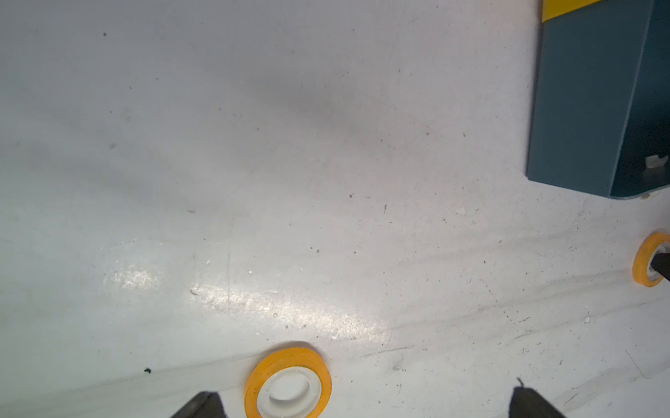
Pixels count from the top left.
Which is further off, the spot at pixel (540, 126) or the spot at pixel (370, 116)?
That would be the spot at pixel (540, 126).
Guess how far the spot at pixel (120, 380) is from the lens. No need to be exact.
The camera is 16 centimeters from the spot at pixel (120, 380).
Please determine how far apart the spot at pixel (370, 116) and the spot at pixel (2, 196) are. No need to be exact.
approx 17 centimeters
In the actual world, the spot at pixel (579, 87) is how far from the spot at pixel (540, 126)? No need to be exact.
That's roughly 3 centimeters.
